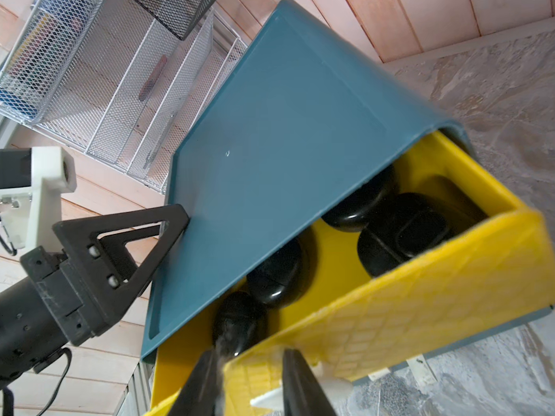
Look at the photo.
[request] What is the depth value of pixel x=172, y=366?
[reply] Roughly 152 mm.
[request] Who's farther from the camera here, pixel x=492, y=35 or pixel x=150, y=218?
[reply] Pixel x=492, y=35.
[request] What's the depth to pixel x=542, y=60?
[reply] Roughly 285 mm.
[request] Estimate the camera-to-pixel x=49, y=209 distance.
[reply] Roughly 180 mm.
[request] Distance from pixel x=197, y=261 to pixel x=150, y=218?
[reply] Roughly 47 mm.
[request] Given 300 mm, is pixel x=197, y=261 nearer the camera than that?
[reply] Yes.
